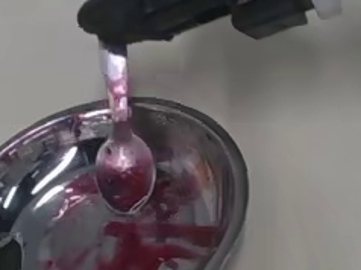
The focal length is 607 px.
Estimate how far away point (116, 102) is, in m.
0.29
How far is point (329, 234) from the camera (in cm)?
25.3
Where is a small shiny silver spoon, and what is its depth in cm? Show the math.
Pixel: (122, 142)
Edge pixels: (126, 67), (126, 213)
Size in pixels = 213 - 67 = 146 px
Real size: about 7.1 cm
Depth = focal length * real size / size in pixels = 607 * 7.1 / 146 = 29.5 cm
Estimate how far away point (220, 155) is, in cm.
26.7
